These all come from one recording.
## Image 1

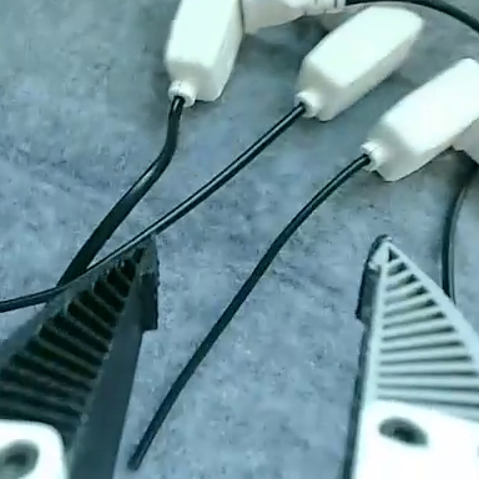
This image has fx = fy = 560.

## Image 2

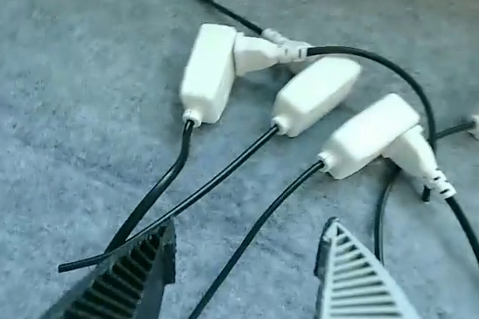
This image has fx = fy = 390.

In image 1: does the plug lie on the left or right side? right
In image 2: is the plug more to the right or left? right
